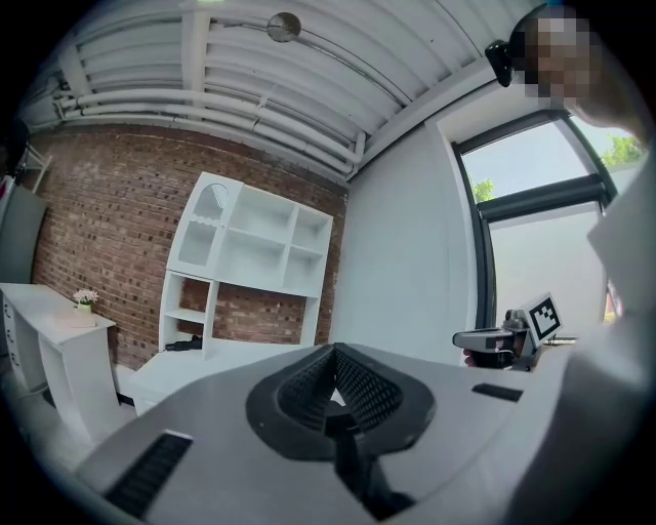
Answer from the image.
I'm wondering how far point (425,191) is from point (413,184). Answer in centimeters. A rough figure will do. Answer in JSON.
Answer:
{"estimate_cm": 13}
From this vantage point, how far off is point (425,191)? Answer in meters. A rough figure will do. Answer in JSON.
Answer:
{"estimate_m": 0.84}
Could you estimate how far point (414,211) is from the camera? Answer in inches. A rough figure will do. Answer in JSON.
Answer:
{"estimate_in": 35}
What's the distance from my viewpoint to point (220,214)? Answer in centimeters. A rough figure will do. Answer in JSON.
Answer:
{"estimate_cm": 87}
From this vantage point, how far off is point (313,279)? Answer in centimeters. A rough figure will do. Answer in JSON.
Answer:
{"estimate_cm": 120}
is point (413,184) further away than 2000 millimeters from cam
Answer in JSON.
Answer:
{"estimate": false}
